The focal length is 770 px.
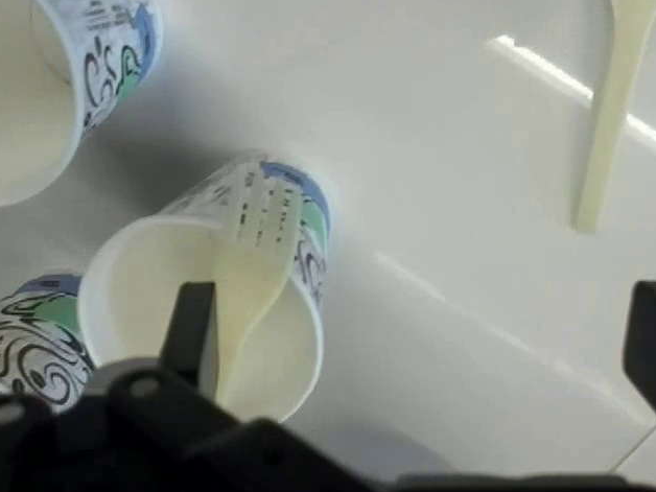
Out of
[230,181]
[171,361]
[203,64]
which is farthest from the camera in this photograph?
[203,64]

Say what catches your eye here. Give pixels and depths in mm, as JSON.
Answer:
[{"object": "paper cup", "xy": [146, 280], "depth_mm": 281}, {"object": "pale plastic utensil", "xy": [259, 258], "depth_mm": 240}]

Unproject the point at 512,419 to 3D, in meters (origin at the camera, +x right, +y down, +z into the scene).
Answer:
(0.092, 0.087, 0.397)

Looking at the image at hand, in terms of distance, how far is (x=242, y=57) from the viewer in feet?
1.105

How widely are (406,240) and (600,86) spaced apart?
10.7 cm

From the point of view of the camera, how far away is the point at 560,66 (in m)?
0.319

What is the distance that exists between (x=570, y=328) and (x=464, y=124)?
0.112 meters

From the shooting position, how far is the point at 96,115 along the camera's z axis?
259mm

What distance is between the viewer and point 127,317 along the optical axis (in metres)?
0.285

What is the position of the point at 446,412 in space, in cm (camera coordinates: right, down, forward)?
(6.0, 8.5, 40.2)

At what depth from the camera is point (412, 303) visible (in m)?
0.378

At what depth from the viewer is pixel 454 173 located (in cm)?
34.6

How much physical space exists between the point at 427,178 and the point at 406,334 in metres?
0.084

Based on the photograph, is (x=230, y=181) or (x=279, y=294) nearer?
(x=279, y=294)

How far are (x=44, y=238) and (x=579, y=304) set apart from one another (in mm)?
267

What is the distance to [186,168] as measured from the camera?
36.4 centimetres

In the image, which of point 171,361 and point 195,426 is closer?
point 195,426

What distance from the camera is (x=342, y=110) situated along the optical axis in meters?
0.341
